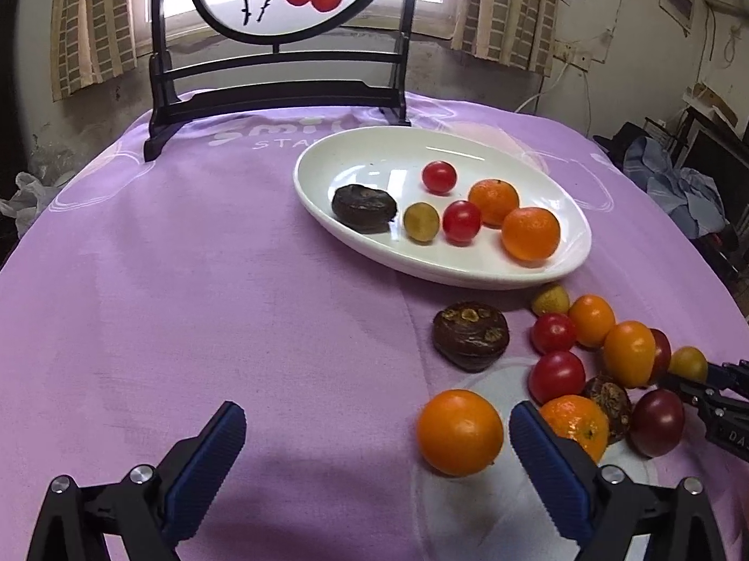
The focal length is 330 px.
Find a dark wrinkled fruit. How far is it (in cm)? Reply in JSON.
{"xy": [469, 332], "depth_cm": 16.7}
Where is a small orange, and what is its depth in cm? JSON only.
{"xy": [460, 432], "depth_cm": 12.3}
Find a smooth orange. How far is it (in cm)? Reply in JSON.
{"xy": [577, 417], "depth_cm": 12.6}
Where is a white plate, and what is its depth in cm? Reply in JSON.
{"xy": [386, 158], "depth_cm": 32.0}
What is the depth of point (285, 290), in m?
0.20
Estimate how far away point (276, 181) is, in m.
0.28
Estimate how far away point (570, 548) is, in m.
0.11
